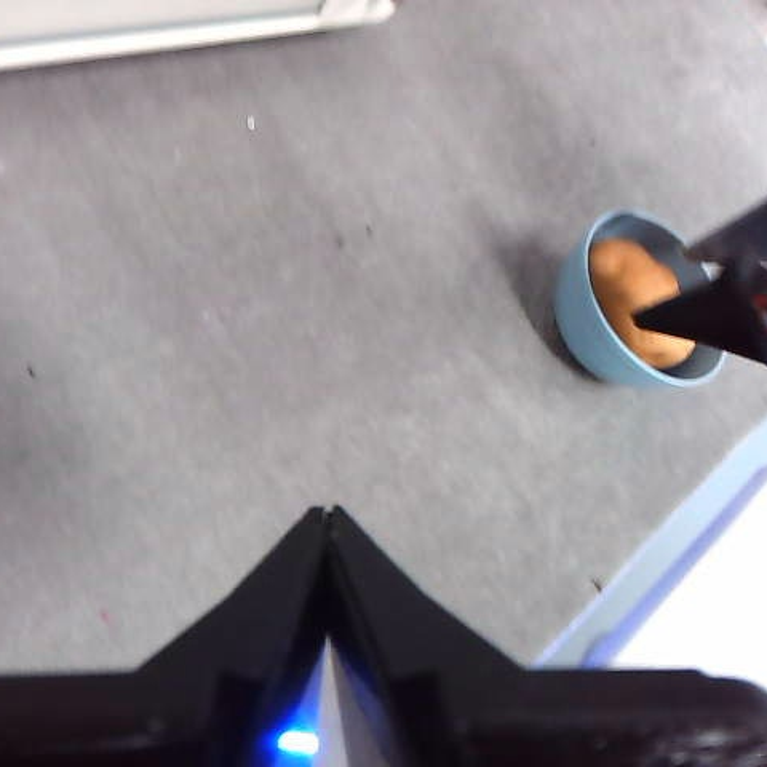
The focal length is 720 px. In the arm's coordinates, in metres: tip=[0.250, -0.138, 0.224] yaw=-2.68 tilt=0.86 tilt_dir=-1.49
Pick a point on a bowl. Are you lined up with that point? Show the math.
Bowl: pixel (601, 328)
Going straight down, the gripper lands at: (122, 652)
Offset right in the image ≈ 0.247 m
Offset up in the image ≈ 0.182 m
Image right, in the arm's axes = (cos(yaw), sin(yaw)) = (cos(-2.68), sin(-2.68)) = (-0.895, -0.445)
Image up, in the arm's axes = (-sin(yaw), cos(yaw)) = (0.445, -0.895)
Move = offset right · image right + offset up · image up = 0.247 · (-0.895, -0.445) + 0.182 · (0.445, -0.895) = (-0.140, -0.273) m
New position = tip + move = (0.250, -0.138) + (-0.140, -0.273) = (0.110, -0.411) m
Distance to move = √((-0.140)² + (-0.273)²) = 0.307 m
Lined up (within 0.02 m)? 0.307 ≥ 0.02, so no
